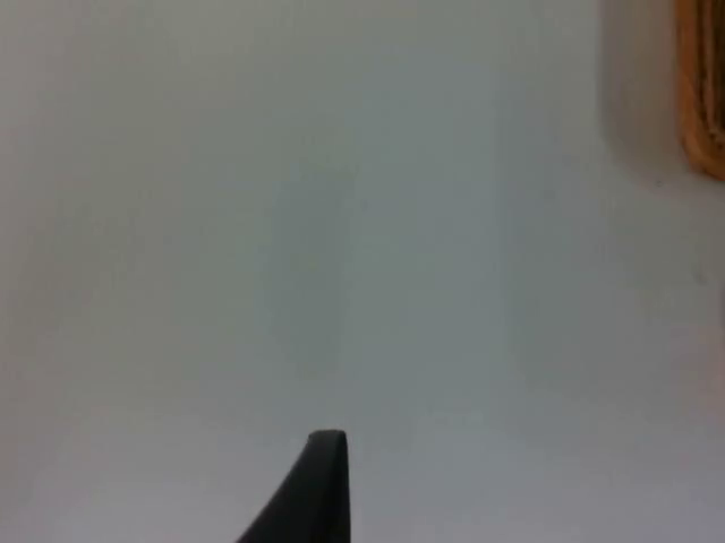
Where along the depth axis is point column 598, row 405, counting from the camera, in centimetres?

38.0

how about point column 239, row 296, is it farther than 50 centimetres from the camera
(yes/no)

No.

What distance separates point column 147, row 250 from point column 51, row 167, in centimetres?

7.2

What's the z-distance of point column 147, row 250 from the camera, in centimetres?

38.0

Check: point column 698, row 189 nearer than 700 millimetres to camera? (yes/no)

Yes.

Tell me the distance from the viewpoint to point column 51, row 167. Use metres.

0.387

